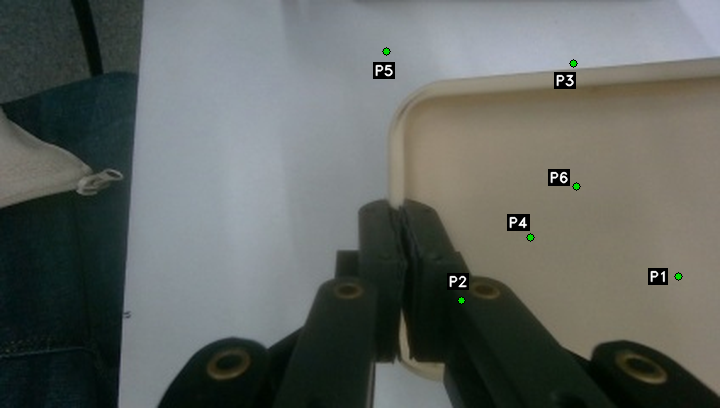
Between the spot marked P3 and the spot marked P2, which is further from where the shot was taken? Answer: spot marked P3
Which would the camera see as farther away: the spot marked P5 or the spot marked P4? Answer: spot marked P5
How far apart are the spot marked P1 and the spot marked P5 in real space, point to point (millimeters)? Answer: 181
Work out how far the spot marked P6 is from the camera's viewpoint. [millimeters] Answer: 144
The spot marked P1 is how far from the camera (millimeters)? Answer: 138
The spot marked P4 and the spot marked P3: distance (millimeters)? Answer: 159
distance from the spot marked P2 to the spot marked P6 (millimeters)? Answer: 103
